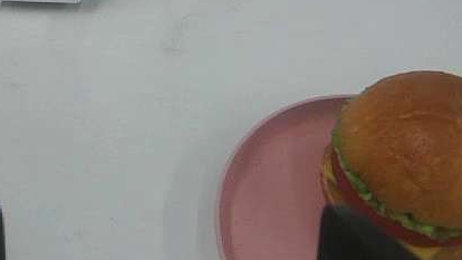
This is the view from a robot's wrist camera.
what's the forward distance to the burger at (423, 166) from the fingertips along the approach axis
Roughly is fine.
0.17 m.

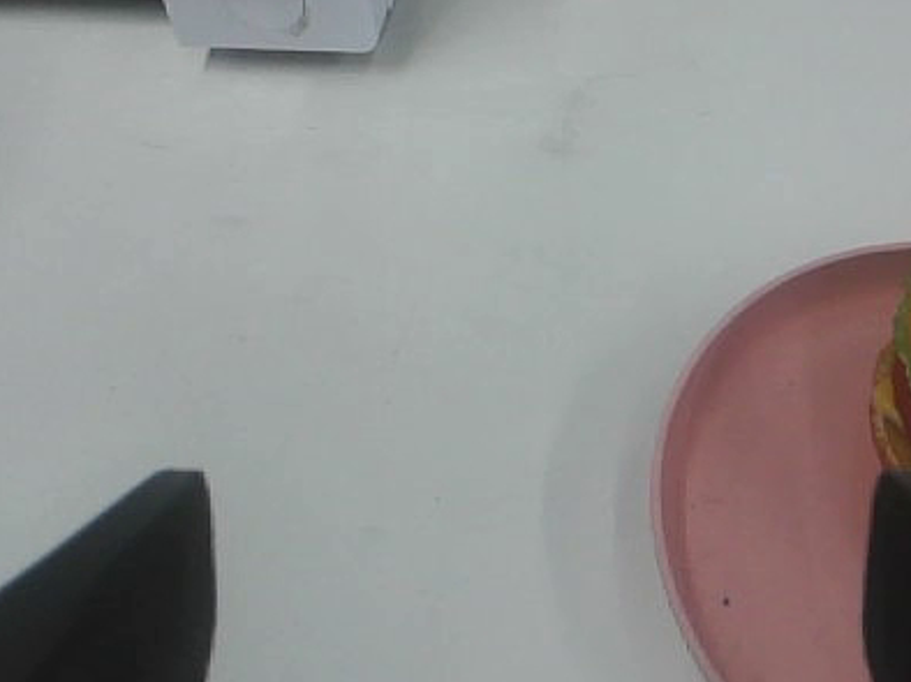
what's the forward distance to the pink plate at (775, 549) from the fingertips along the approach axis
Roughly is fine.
0.21 m.

